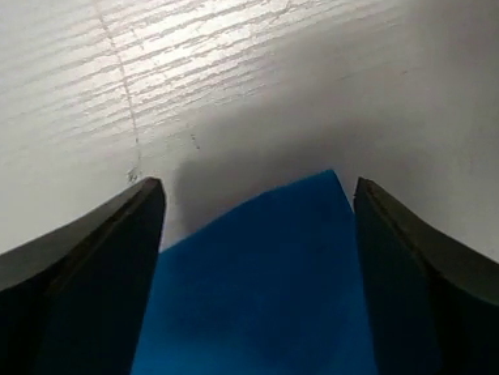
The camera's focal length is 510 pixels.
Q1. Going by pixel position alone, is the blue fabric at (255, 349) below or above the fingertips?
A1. Below.

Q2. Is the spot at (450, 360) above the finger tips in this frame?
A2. No.

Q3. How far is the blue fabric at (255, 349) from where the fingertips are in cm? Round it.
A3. About 6 centimetres.

